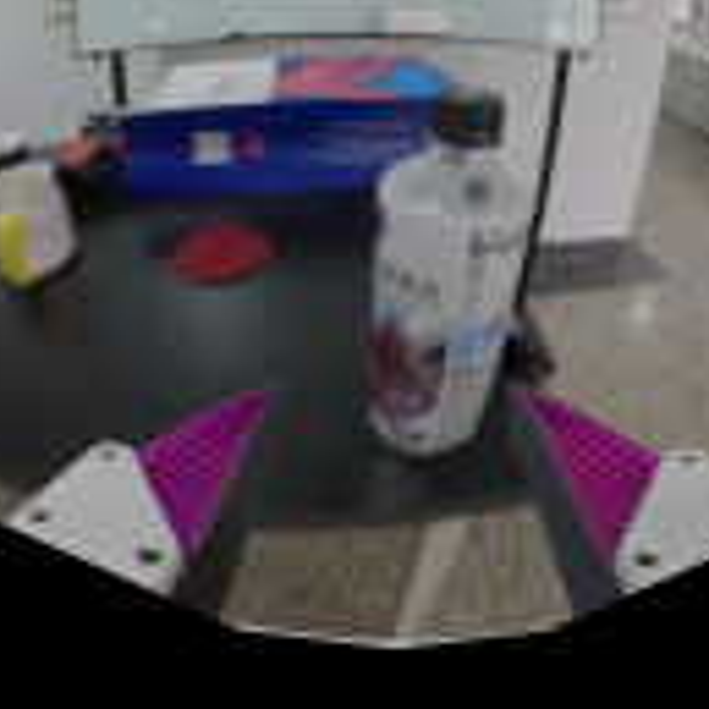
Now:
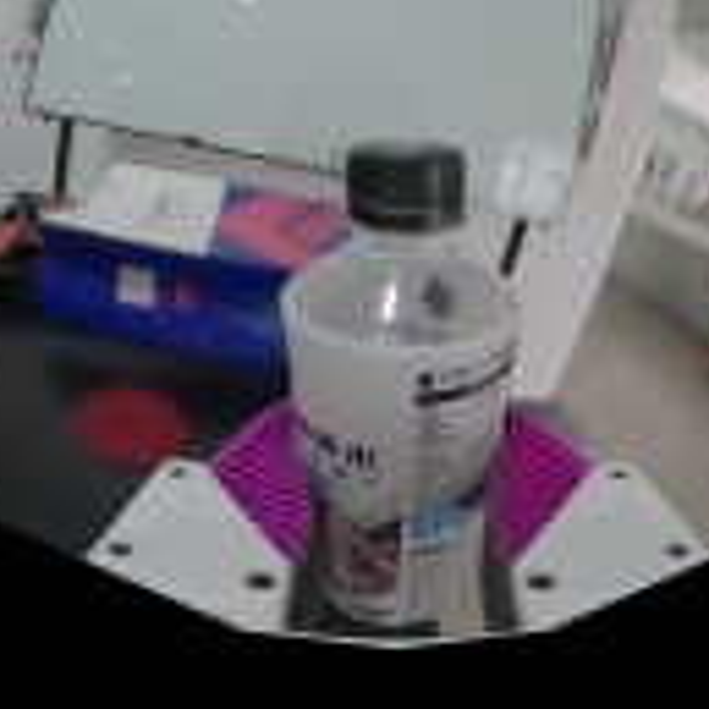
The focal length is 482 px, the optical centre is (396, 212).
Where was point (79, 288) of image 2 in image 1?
[161, 164]
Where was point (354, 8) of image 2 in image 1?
out of view
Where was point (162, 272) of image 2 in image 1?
[233, 131]
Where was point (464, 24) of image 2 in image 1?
out of view
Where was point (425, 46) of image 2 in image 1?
out of view
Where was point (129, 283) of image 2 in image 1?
[204, 146]
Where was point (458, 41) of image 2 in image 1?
out of view
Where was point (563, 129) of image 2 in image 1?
out of view
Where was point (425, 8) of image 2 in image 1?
out of view
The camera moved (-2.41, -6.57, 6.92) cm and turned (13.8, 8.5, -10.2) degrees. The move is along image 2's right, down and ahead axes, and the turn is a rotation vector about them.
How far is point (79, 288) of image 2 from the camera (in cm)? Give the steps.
Match in image 1: (161, 164)
Lens distortion: too large to triangulate
Depth by eye ≈ 39.3 cm
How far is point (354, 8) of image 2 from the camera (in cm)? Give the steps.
Match in image 1: out of view, so can't triangulate
Depth by eye ≈ 89.9 cm
